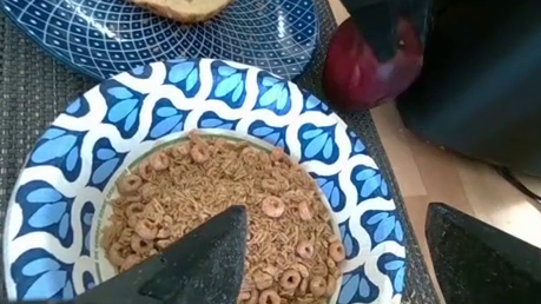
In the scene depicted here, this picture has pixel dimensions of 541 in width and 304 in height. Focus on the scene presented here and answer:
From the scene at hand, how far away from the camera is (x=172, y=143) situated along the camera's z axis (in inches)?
8.59

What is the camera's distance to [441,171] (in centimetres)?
30.9

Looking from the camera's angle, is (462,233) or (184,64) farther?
(184,64)

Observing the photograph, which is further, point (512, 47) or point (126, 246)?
point (512, 47)

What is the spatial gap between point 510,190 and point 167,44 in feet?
1.048

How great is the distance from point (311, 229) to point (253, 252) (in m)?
0.040

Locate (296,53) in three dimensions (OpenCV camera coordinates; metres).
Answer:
(0.019, -0.072, 0.279)

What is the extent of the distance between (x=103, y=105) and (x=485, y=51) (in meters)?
0.237

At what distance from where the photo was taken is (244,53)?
0.884 feet

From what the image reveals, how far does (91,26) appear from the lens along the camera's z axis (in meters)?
0.230

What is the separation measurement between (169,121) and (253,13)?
128mm

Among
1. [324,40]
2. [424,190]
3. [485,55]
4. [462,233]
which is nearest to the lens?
[462,233]

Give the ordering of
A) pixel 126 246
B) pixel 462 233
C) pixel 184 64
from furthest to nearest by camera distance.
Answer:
pixel 184 64
pixel 126 246
pixel 462 233

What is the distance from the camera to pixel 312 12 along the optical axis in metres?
0.303

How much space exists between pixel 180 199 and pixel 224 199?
0.81 inches

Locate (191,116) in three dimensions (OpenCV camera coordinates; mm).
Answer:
(-43, -20, 217)

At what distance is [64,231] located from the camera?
15.1 centimetres

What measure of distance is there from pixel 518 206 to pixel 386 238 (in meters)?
0.208

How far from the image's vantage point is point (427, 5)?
0.252 m

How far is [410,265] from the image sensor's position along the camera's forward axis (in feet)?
0.820

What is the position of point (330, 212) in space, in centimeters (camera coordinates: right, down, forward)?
(3.6, 3.6, 22.7)

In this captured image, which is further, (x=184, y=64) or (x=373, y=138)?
(x=373, y=138)

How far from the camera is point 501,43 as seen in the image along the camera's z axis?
24.1cm
